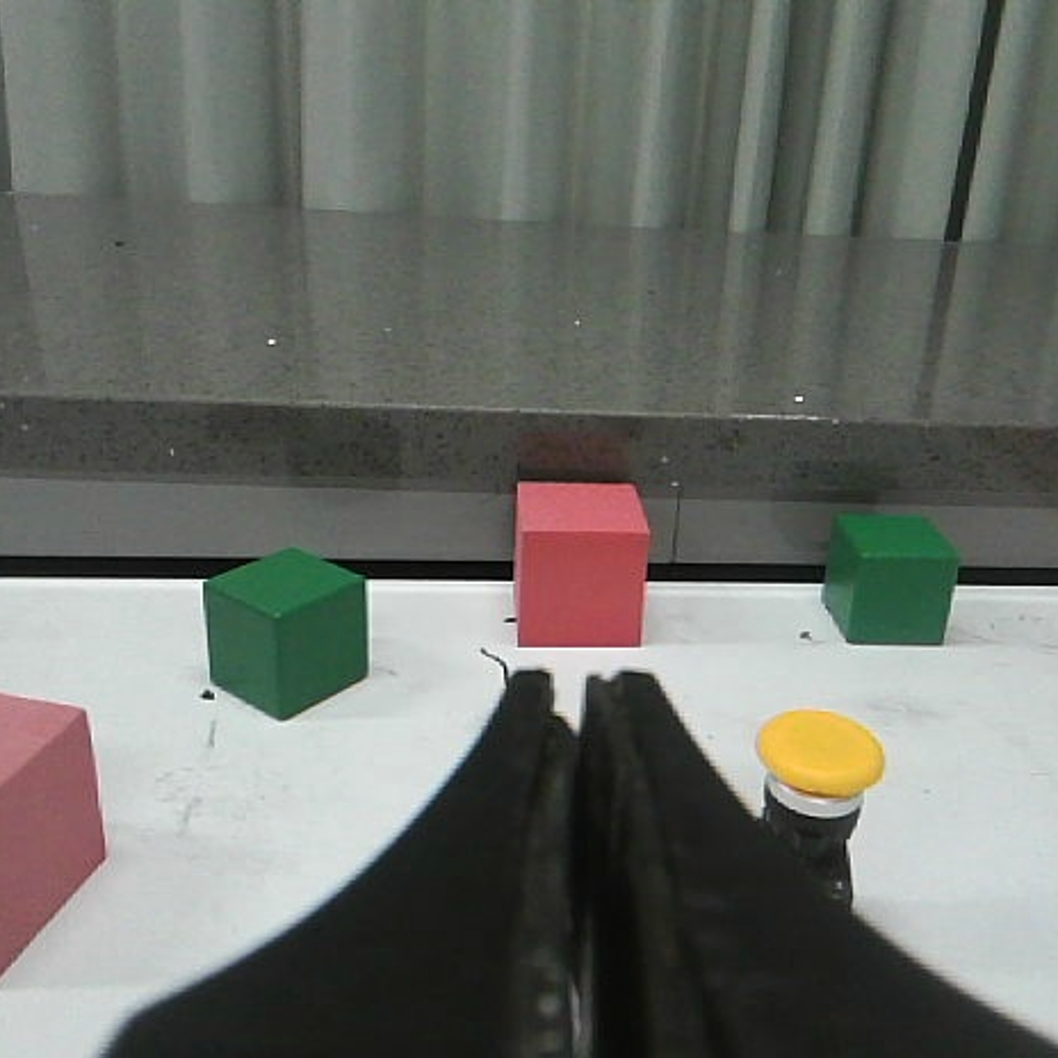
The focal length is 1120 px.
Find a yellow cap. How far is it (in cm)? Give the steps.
Location: (824, 753)
Edge pixels: (757, 745), (884, 760)
Size in the image = √((884 − 757)² + (760 − 745)²) = 128 px
Actual size ≈ 3.6 cm
Depth = focal length × actual size ÷ size in the image = 1120 × 3.6 ÷ 128 = 31.5 cm
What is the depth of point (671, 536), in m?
0.592
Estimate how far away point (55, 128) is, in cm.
100.6
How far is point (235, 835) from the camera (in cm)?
38.7
